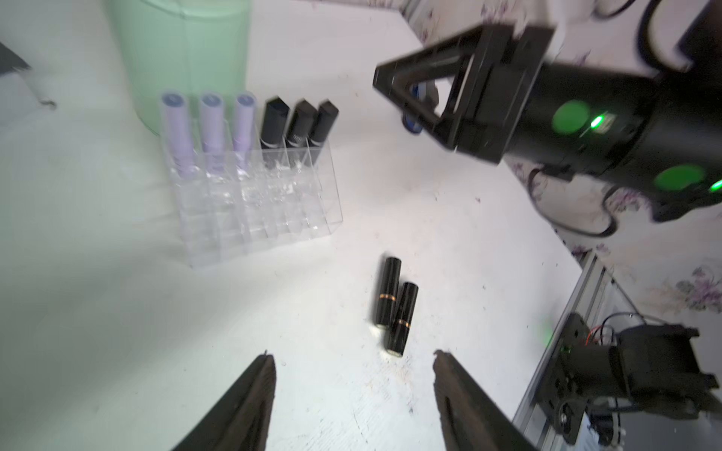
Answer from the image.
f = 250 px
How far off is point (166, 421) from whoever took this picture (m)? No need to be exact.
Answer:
0.19 meters.
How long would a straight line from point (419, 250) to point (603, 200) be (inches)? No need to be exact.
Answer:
I get 19 inches.
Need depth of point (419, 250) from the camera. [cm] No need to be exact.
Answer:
Roughly 36 centimeters from the viewpoint.
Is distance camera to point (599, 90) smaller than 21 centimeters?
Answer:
yes
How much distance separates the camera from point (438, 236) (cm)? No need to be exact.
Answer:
Close to 38 centimeters.
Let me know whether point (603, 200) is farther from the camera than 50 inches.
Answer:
no
